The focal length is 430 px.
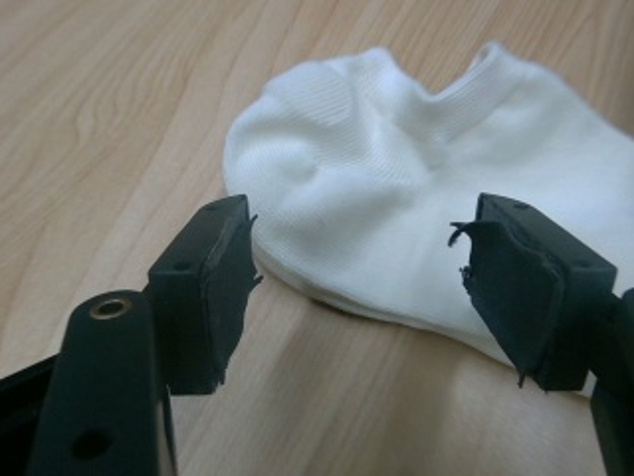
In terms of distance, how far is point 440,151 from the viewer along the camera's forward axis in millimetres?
124

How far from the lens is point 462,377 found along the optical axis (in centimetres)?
11.1

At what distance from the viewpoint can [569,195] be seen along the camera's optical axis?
121mm

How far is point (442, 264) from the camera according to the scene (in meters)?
0.107

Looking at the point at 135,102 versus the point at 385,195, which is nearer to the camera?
the point at 385,195

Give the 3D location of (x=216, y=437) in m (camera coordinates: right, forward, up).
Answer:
(-0.025, 0.109, -0.051)

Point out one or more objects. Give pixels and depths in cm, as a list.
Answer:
- sock (430, 179): 12.1 cm

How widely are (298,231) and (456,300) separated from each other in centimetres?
4.3

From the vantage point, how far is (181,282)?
70 millimetres

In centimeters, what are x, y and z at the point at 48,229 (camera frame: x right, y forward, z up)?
(-8.8, 14.3, 0.3)

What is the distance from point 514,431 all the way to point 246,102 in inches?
5.46

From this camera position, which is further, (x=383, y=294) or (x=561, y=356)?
(x=383, y=294)

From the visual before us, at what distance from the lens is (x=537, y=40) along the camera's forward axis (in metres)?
0.169

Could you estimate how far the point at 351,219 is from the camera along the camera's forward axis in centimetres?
10.8

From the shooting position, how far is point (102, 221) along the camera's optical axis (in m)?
0.143

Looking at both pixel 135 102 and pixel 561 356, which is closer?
pixel 561 356

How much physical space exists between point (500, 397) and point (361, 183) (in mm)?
66

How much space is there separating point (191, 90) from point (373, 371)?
126 mm
